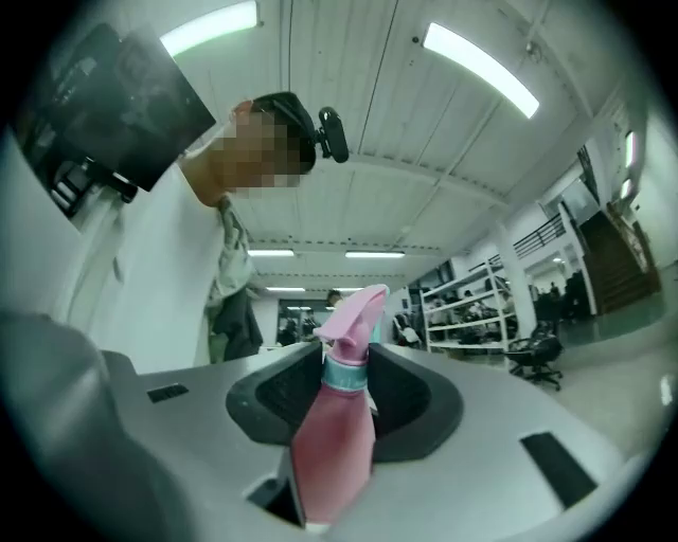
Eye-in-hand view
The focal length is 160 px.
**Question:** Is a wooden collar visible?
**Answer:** No.

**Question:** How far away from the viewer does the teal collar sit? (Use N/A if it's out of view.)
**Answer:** 10 centimetres.

